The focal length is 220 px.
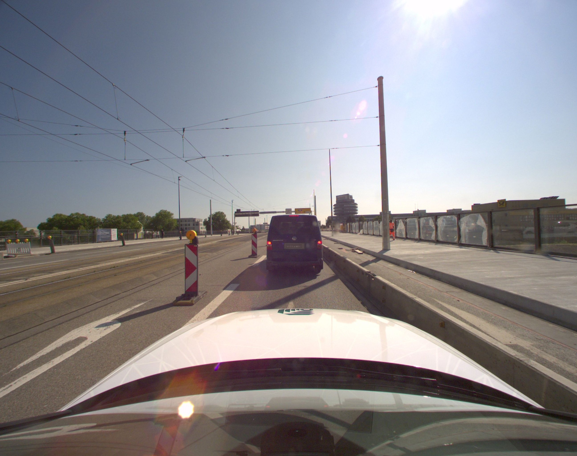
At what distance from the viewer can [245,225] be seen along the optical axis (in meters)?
11.3

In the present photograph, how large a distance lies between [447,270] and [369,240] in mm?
12683

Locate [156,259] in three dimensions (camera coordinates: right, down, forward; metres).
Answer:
(-6.18, 1.46, 9.81)

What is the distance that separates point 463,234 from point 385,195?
198 inches

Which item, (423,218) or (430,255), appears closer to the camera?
(430,255)

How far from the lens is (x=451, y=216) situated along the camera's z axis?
43.8 ft

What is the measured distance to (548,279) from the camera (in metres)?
4.94

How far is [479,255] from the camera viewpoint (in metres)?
8.50

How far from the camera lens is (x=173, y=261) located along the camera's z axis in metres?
8.99

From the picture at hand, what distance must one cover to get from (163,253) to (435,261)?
13.1 m

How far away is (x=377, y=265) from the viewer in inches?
336

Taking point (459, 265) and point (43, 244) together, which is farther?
point (43, 244)

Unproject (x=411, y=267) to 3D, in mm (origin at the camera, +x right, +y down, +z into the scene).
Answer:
(4428, 1502, 8035)

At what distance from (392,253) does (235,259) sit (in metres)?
7.64

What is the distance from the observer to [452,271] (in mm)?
6300

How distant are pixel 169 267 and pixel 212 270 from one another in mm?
1510

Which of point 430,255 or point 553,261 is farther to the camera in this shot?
point 430,255

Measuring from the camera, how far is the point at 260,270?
7.56 m

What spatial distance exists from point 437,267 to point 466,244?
740 centimetres

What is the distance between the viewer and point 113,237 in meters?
32.7

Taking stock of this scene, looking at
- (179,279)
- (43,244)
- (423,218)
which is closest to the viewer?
(179,279)

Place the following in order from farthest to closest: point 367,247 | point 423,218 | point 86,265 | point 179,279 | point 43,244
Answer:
1. point 43,244
2. point 423,218
3. point 367,247
4. point 86,265
5. point 179,279

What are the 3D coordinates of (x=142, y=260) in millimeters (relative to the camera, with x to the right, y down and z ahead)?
(-6640, 1463, 9549)
